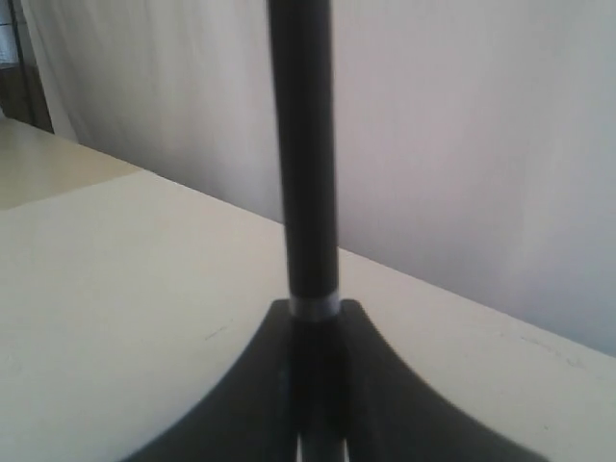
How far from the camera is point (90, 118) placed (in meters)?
2.046

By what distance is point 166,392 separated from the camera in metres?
0.511

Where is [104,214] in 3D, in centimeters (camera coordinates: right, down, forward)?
(-43.6, 0.7, 102.8)

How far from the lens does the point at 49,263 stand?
0.823m

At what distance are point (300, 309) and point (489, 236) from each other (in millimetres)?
612

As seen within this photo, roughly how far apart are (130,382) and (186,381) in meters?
0.063

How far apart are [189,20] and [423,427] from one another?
1.224 meters

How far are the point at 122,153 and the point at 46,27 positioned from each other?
0.856 meters

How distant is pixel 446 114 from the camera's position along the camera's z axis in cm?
64.6

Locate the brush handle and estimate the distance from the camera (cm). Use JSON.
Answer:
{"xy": [303, 154], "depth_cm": 8.1}

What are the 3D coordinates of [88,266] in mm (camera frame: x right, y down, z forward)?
(-366, 92, 800)

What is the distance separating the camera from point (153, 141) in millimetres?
1556

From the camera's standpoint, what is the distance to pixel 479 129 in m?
0.612

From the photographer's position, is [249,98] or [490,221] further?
[249,98]

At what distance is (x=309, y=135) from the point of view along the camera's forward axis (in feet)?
0.261

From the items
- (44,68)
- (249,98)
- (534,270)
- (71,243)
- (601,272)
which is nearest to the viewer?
(601,272)

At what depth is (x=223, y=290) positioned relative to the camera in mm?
695

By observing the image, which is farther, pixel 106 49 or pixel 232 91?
pixel 106 49
